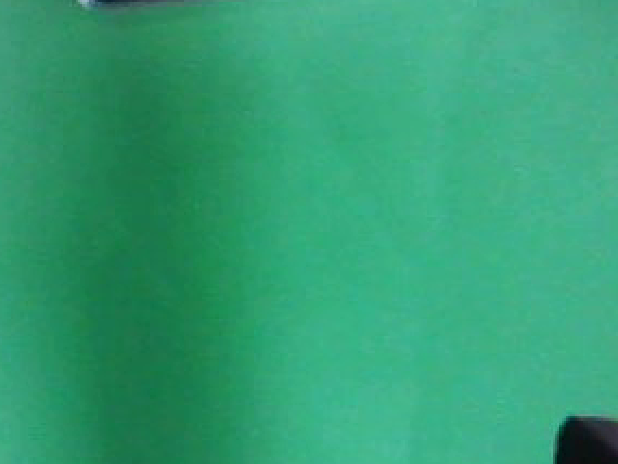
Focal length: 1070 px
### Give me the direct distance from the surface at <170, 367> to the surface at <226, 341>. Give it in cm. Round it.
2

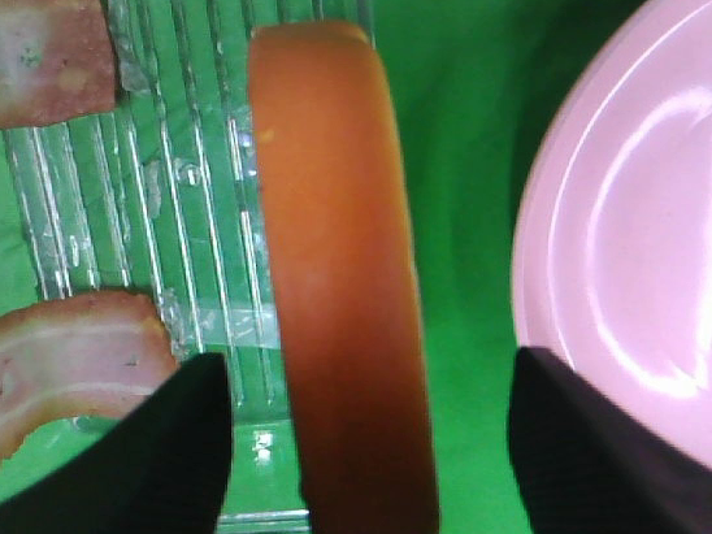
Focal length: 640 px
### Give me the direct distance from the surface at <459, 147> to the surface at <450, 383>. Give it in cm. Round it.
8

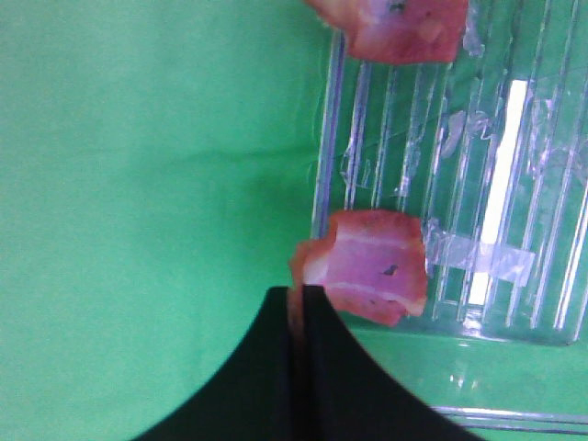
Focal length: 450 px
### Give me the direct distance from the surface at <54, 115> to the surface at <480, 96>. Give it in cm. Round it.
17

